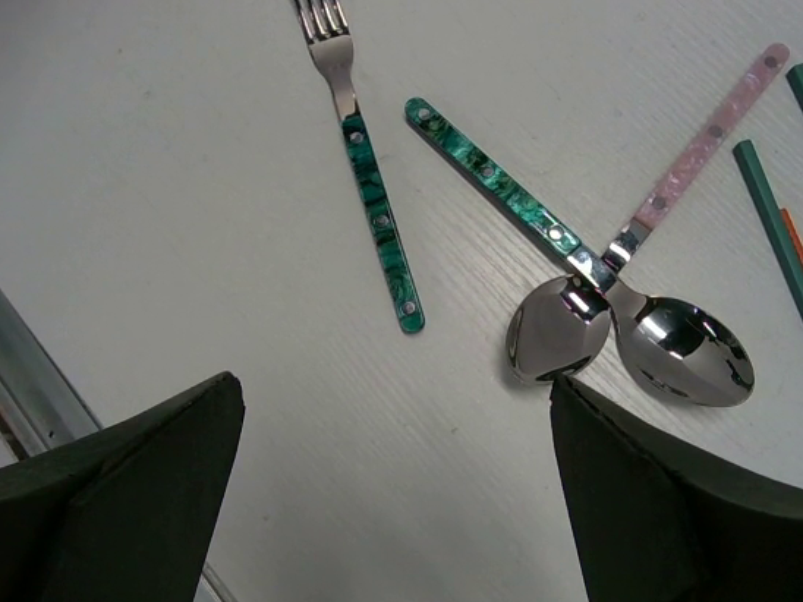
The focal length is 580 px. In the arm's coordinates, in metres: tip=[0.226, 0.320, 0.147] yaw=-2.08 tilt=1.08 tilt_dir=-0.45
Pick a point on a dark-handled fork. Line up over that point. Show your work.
Dark-handled fork: pixel (320, 12)
Where the gripper would land: (437, 410)
Offset right in the image ≈ -0.065 m
Offset up in the image ≈ 0.218 m
Image right, in the arm's axes = (cos(yaw), sin(yaw)) = (cos(-2.08), sin(-2.08)) = (-0.487, -0.873)
Image up, in the arm's axes = (-sin(yaw), cos(yaw)) = (0.873, -0.487)
Move = offset right × image right + offset up × image up = -0.065 × (-0.487, -0.873) + 0.218 × (0.873, -0.487) = (0.222, -0.049) m
New position = tip + move = (0.226, 0.320) + (0.222, -0.049) = (0.448, 0.271) m
Distance to move = √(0.222² + (-0.049)²) = 0.227 m
Lined up to begin with (within 0.02 m)? 0.227 ≥ 0.02, so no
